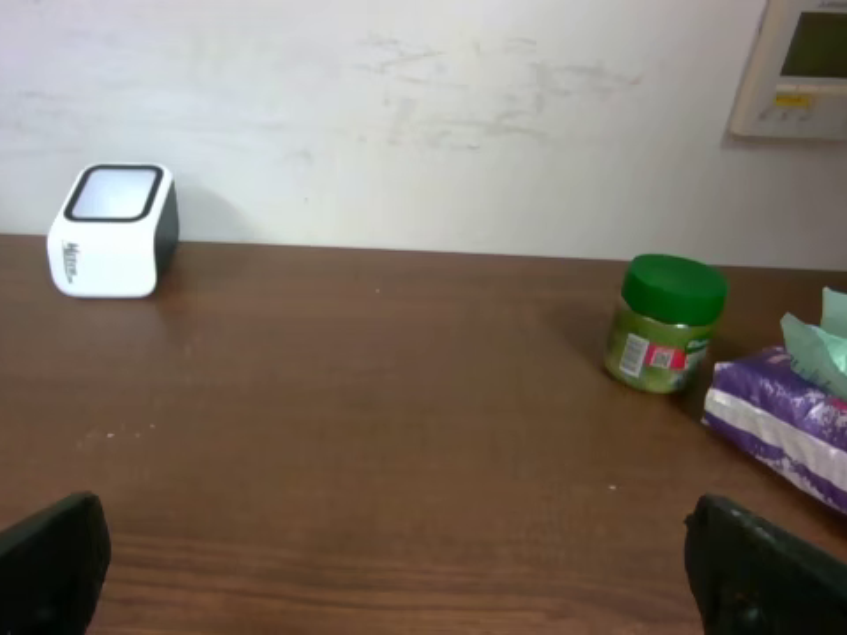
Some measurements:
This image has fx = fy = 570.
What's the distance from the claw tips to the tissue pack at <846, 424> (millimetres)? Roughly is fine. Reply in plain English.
322 mm from the fingertips.

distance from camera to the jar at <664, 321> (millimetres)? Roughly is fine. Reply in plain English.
Somewhere near 384 mm.

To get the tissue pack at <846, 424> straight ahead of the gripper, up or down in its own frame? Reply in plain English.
It's down in the gripper's frame.

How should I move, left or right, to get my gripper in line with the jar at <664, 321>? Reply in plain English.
That's right.

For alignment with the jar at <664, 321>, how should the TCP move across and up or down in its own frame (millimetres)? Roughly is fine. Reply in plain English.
It's 183 mm right and 92 mm down.

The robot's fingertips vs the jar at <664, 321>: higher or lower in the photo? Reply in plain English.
In the photo, the robot's fingertips appear lower than the jar at <664, 321>.

